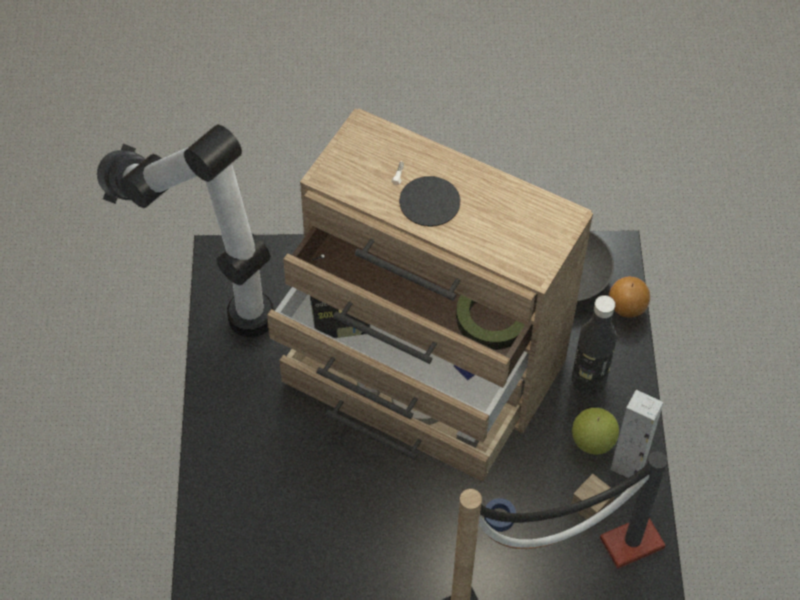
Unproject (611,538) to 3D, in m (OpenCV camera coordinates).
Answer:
(0.333, 0.375, 2.508)

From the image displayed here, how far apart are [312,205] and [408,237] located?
160 mm

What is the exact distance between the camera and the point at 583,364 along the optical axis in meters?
2.602

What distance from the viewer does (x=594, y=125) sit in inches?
161.20

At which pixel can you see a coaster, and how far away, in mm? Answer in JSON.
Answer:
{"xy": [429, 201], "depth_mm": 2361}

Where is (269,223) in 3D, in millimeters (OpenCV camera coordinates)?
(-321, -188, 3915)

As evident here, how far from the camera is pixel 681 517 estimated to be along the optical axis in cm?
349.0

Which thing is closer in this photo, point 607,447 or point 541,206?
point 541,206

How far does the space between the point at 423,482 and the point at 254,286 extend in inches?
16.73

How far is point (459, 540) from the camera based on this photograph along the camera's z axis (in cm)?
219.0

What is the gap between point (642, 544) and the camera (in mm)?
2503

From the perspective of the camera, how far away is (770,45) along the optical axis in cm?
425.1

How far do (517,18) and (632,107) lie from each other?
1.381 ft

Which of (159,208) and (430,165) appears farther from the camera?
(159,208)

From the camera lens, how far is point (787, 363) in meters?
3.708

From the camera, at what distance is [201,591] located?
247.0 cm

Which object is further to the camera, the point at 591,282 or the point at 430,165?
the point at 591,282

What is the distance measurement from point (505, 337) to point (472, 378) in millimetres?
115
